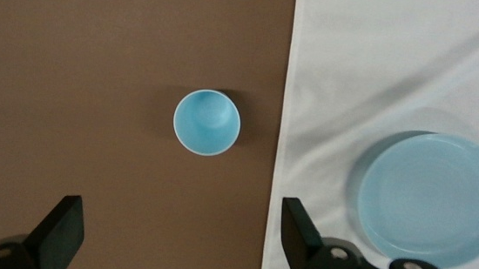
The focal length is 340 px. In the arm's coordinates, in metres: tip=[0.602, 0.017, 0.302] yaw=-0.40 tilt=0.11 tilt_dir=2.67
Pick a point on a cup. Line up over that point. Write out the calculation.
Cup: at (206, 120)
Going straight down, the gripper lands at: (220, 118)
Gap right in the image ≈ -0.017 m
Gap up in the image ≈ -0.003 m
Image right, in the arm's axes = (cos(yaw), sin(yaw)) = (cos(-0.40), sin(-0.40)) = (0.921, -0.389)
Image up, in the arm's axes = (-sin(yaw), cos(yaw)) = (0.389, 0.921)
Move = gap right × image right + gap up × image up = -0.017 × (0.921, -0.389) + (-0.003) × (0.389, 0.921) = (-0.017, 0.004) m
Target = tip + move = (0.602, 0.017) + (-0.017, 0.004) = (0.585, 0.021) m
Length of the move = √((-0.017)² + 0.004²) = 0.017 m
Lined up already (within 0.02 m)? 0.017 < 0.02, so yes
